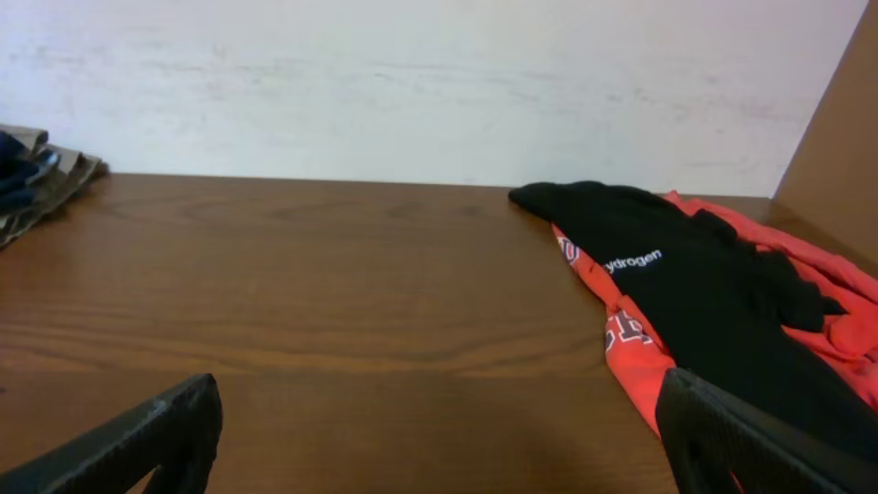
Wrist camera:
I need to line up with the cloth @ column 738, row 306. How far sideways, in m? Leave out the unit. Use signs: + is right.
0.249

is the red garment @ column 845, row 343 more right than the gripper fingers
Yep.

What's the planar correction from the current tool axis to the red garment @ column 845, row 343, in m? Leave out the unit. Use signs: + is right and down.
0.323, 0.144

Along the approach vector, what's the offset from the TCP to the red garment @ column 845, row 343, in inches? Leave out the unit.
8.5

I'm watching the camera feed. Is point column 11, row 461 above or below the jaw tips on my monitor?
Below.

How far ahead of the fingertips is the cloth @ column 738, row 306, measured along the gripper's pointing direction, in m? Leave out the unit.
0.241

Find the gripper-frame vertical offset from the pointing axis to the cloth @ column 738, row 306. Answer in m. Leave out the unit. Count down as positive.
0.126

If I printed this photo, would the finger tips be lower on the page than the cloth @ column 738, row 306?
Yep.

